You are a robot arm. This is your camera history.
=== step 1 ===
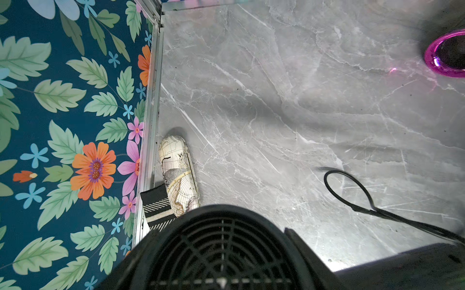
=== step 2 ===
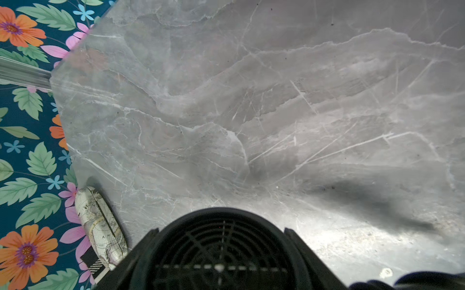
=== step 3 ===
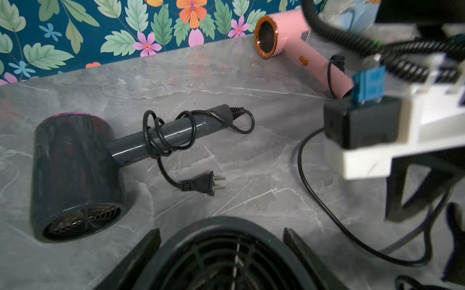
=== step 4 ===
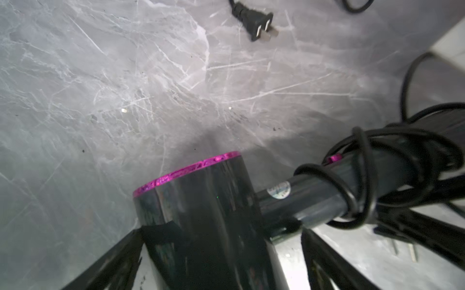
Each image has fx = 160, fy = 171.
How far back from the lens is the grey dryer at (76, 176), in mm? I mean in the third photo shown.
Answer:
148 millimeters.
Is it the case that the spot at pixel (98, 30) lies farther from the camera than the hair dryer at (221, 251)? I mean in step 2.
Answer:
Yes.
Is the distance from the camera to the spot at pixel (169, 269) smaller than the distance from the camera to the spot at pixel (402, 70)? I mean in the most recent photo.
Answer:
Yes.
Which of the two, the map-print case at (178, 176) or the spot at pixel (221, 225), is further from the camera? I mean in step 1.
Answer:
The map-print case at (178, 176).
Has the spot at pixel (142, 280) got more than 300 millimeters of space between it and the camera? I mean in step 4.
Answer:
No.
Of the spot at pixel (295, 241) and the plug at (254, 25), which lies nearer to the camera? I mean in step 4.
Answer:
The spot at pixel (295, 241).
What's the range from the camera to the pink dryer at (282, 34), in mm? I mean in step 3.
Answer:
334 millimeters.
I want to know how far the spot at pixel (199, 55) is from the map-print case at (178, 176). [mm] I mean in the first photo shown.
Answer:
254 millimeters.
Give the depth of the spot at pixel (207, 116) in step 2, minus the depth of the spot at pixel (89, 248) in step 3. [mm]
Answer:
75 millimeters.
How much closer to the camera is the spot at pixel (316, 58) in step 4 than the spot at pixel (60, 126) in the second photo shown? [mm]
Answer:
258 millimeters.
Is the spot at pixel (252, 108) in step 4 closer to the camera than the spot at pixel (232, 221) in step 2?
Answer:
No.
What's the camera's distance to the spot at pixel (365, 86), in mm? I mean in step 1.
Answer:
299 millimeters.
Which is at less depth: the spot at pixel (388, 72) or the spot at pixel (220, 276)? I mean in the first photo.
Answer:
The spot at pixel (220, 276).
